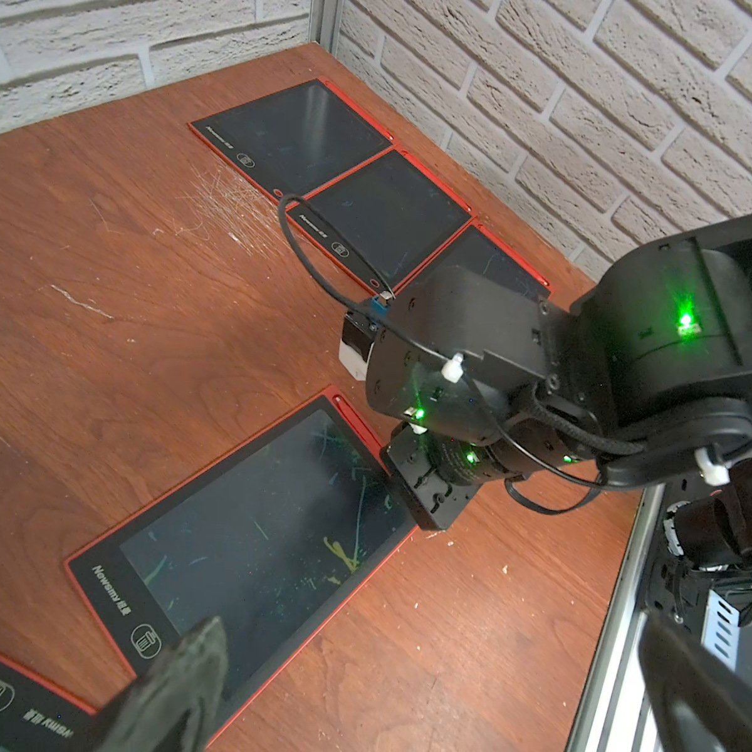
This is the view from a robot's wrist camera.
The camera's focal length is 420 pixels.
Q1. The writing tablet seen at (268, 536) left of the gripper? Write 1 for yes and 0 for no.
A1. 1

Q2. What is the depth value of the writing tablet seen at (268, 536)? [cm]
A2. It's roughly 31.9cm from the lens.

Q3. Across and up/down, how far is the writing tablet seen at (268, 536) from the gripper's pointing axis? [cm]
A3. It's 12.8cm left and 15.0cm down in the gripper's frame.

